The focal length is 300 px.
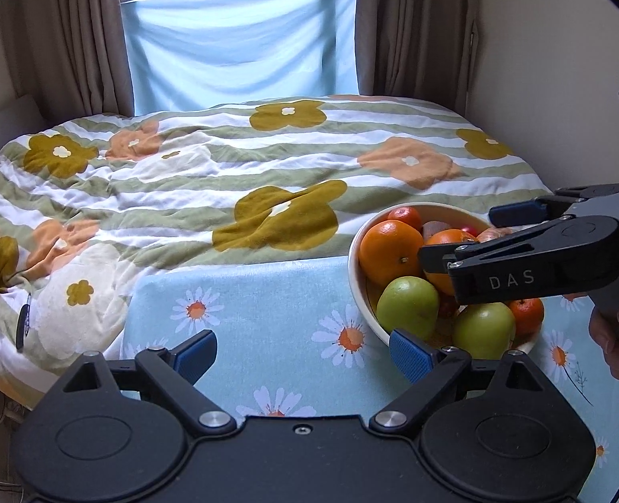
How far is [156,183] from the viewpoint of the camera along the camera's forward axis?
74.9 cm

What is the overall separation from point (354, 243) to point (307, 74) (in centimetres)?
136.0

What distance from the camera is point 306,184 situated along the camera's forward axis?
2.370 feet

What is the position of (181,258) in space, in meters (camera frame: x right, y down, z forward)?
(-0.254, 0.013, 0.554)

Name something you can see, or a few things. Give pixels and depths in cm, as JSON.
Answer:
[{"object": "bare daisy-print desk", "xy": [268, 308], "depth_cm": 27.0}]

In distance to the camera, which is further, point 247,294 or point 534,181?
point 534,181

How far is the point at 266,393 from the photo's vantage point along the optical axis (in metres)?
0.216

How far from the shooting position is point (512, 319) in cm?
19.5

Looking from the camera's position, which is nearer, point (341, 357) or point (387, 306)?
point (387, 306)

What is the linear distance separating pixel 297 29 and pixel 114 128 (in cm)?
94.8

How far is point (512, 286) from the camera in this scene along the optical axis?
0.104 metres

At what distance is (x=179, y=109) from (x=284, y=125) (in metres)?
0.762

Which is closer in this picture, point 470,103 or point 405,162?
point 405,162

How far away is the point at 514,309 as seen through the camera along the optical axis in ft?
0.682

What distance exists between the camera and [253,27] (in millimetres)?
1092

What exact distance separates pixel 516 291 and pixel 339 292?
19.0cm

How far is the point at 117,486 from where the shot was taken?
0.032m

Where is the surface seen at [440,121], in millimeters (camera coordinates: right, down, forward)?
(512, -515, 1012)
